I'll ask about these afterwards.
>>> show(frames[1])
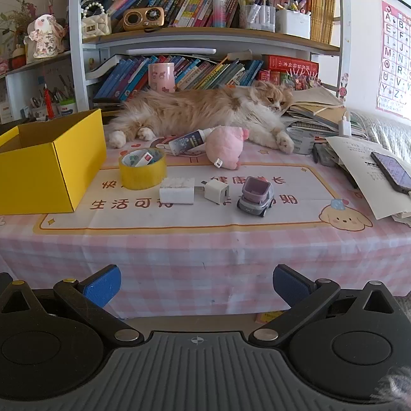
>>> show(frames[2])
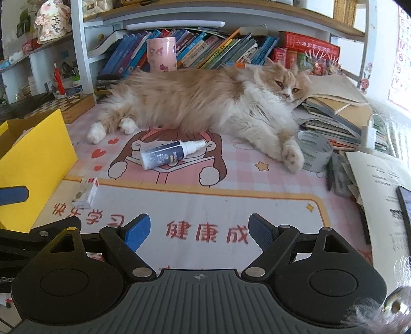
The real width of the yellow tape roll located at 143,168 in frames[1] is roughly 7.9 centimetres.
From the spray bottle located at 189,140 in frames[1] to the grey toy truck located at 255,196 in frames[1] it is 22.9 centimetres.
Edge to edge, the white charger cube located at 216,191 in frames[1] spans 4.1 centimetres.
